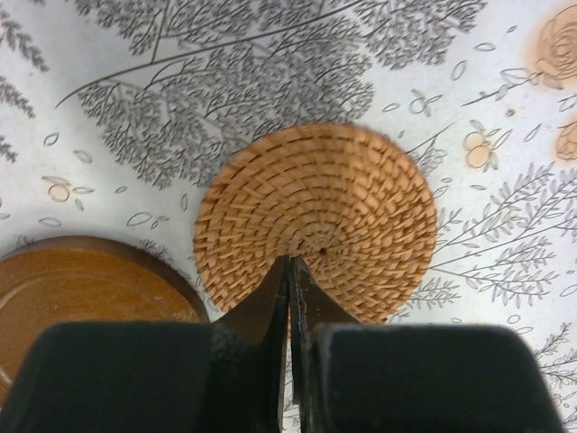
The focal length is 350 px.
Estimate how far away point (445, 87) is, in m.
0.139
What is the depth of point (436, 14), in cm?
12.8
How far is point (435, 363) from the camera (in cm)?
3.2
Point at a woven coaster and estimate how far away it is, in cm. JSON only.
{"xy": [331, 194], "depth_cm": 14.6}
